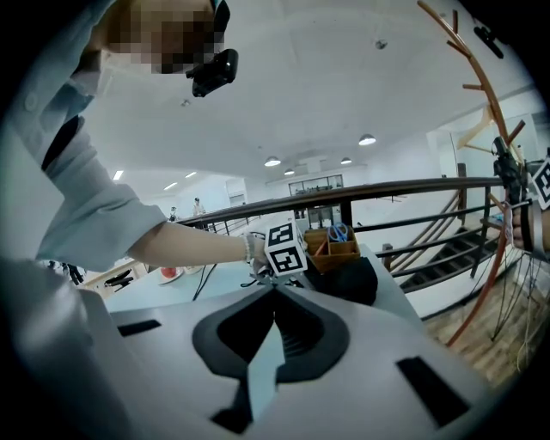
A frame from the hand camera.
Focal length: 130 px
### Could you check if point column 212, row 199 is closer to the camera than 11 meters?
yes

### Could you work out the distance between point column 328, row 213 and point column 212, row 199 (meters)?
approx 6.7 meters

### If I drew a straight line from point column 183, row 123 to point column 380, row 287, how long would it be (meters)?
Straight line: 4.1 meters.

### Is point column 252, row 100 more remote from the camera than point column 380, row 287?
yes

